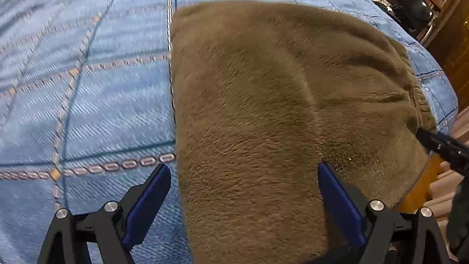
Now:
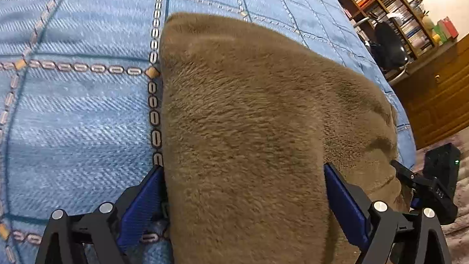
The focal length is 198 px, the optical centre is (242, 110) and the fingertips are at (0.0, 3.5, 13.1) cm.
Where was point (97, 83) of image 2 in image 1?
[132, 69]
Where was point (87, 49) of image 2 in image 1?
[123, 52]
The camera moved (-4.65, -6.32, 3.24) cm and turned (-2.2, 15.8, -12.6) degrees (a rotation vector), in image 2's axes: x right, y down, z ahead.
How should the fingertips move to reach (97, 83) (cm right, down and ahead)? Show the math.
In image 1: (132, 69)
Lens distortion: too large to triangulate
Depth ≈ 12.2 cm
Right of the camera ≈ -11.2 cm
Down from the camera ≈ -2.1 cm
Offset = (right, down, depth) − fingertips = (-11.2, -2.1, 12.2) − (0.0, 3.5, 13.1) = (-11.2, -5.6, -0.9) cm
Would closing now pinch that exact spot? no
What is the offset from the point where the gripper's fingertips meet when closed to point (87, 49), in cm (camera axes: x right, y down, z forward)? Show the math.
In image 1: (123, 52)
Lens distortion: too large to triangulate
Depth ≈ 12.6 cm
Right of the camera ≈ -13.4 cm
Down from the camera ≈ -5.2 cm
Offset = (right, down, depth) − fingertips = (-13.4, -5.2, 12.6) − (0.0, 3.5, 13.1) = (-13.4, -8.7, -0.5) cm
Would closing now pinch that exact spot? no
